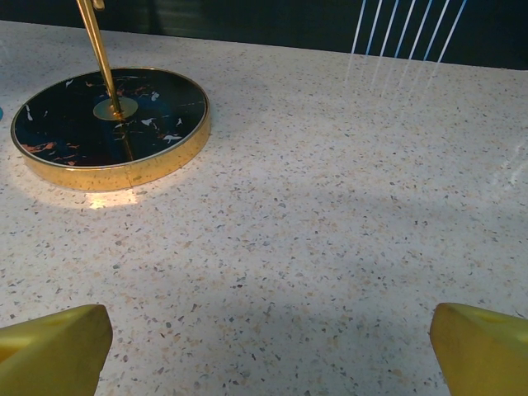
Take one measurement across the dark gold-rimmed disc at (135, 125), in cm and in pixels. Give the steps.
Physical size ≈ 14.2 cm
Edge pixels: (15, 144), (209, 115)
Apparent size = √((209 - 15)² + (144 - 115)²) = 196 px
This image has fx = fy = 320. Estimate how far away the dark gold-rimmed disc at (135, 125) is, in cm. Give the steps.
Distance = focal length × physical size / apparent size = 320 × 14.2 / 196 = 23.2 cm
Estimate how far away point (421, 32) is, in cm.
39.0
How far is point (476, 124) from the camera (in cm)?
31.5
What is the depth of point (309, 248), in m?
0.206
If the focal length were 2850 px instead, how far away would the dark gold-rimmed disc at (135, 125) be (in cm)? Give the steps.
Distance = focal length × physical size / apparent size = 2850 × 14.2 / 196 = 206.5 cm
